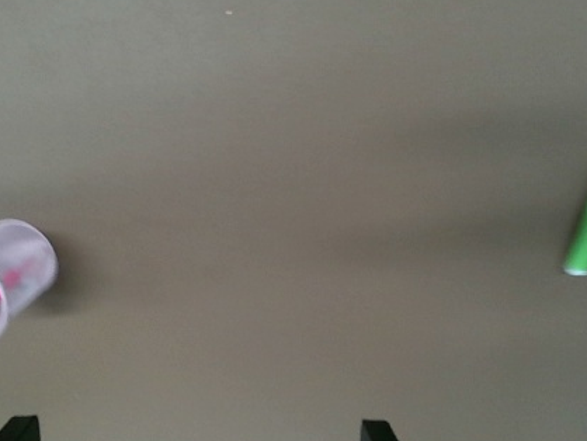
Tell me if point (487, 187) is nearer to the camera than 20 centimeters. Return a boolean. False
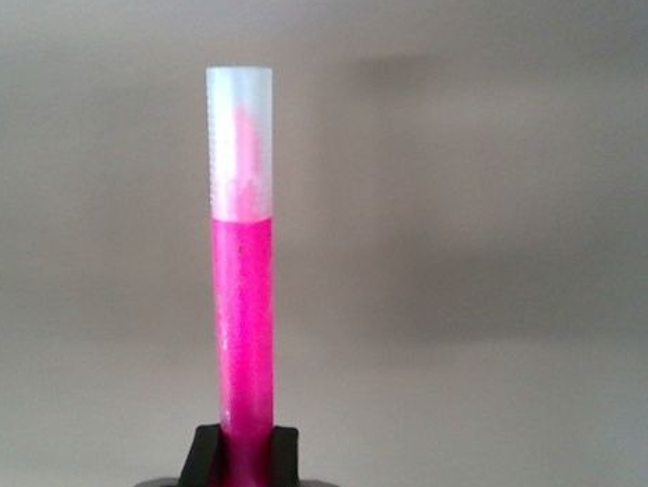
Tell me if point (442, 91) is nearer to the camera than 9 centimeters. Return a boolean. False
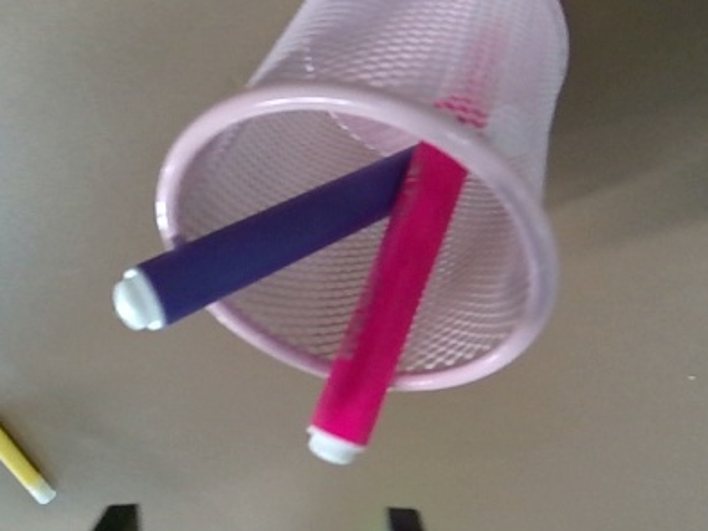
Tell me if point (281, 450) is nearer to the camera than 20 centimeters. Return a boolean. False
